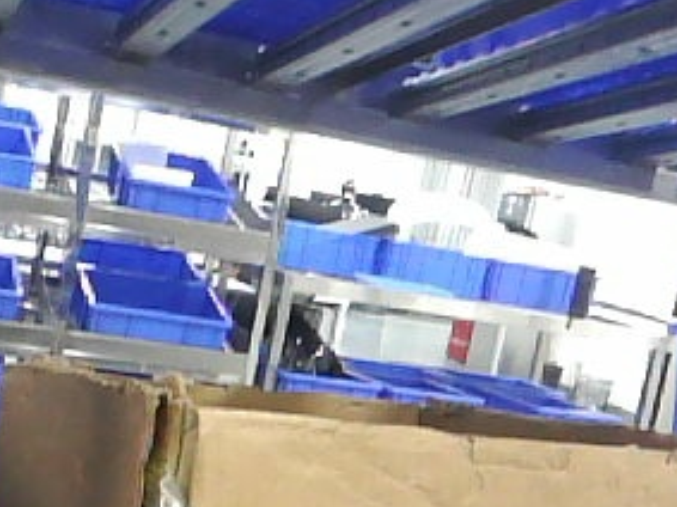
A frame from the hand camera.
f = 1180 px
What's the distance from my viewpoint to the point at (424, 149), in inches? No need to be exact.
44
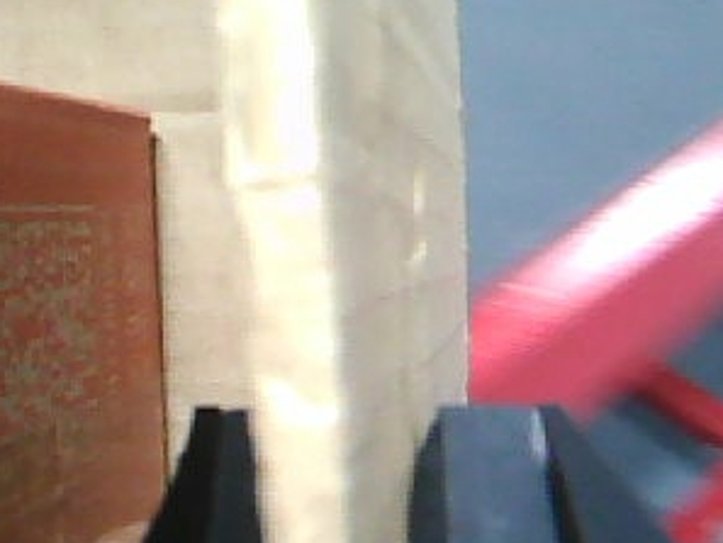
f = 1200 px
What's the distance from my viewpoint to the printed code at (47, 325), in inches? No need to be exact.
9
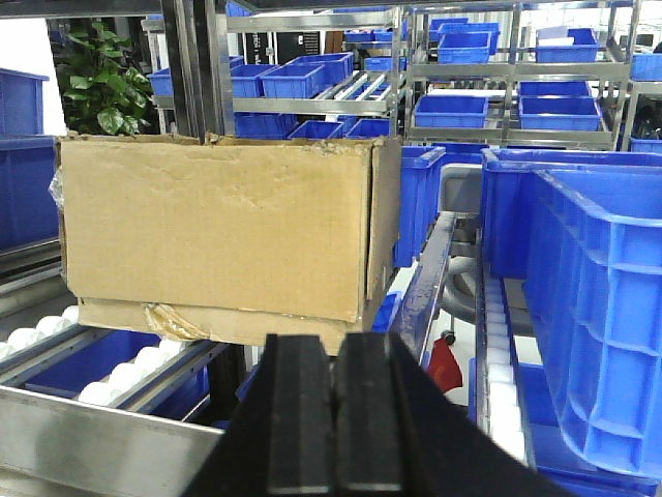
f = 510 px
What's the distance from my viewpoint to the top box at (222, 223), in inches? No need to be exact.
18
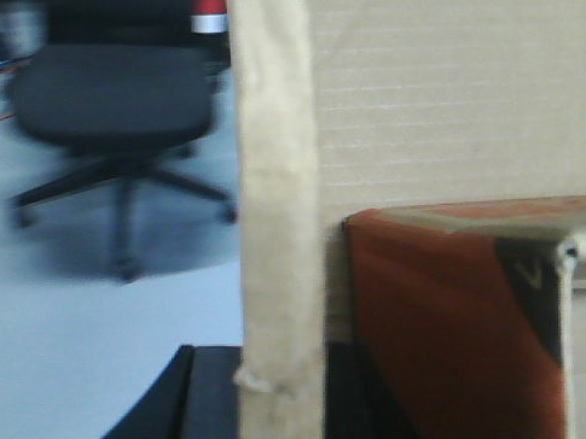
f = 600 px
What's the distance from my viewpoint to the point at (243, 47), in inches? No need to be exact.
3
